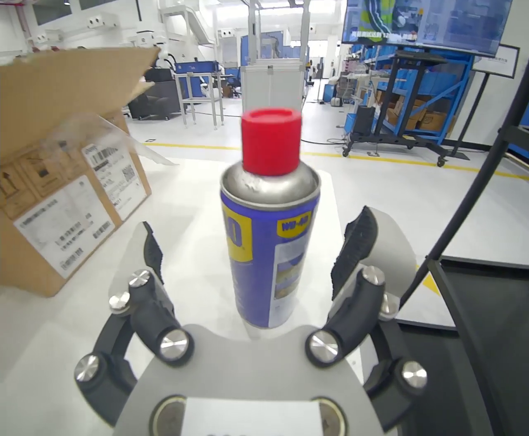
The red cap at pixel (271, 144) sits 9.4 centimeters from the camera.
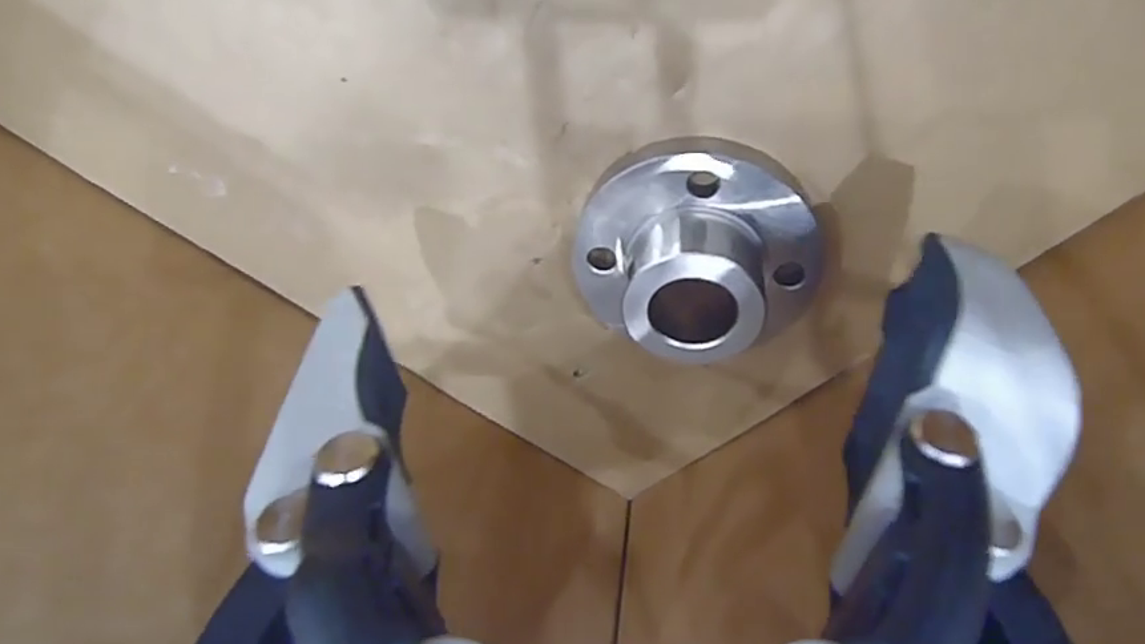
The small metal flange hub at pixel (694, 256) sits 12.3 centimeters from the camera.
